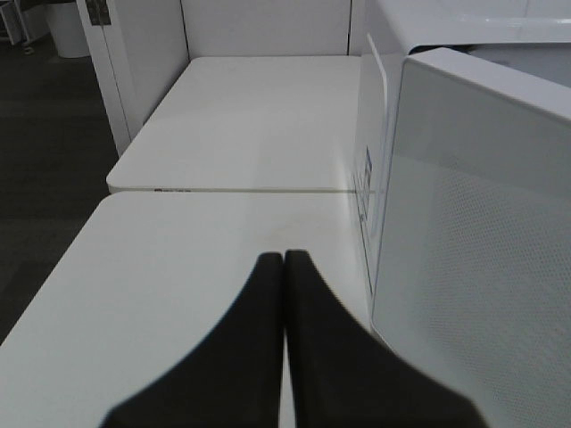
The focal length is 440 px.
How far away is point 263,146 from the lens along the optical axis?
0.713 m

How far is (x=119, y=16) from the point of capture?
0.719 m

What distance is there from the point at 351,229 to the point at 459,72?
31.1 cm

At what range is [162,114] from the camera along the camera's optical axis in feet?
2.731

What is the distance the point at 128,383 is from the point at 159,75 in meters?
0.680

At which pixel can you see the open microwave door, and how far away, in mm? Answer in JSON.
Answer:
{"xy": [482, 240], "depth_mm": 248}

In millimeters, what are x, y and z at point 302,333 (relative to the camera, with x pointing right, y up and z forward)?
(3, -25, 80)

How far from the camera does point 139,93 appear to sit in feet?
2.642

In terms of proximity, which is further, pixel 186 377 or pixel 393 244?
pixel 393 244

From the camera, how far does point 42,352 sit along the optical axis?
0.394m

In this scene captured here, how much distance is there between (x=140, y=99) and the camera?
2.658 ft

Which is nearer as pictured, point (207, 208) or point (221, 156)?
point (207, 208)

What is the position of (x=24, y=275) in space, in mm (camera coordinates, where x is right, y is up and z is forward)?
(-856, -269, 1468)

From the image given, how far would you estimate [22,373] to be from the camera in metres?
0.377

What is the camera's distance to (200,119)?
31.95 inches

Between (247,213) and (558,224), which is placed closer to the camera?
(558,224)

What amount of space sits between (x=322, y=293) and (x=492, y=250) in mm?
184

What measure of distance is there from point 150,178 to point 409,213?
440mm
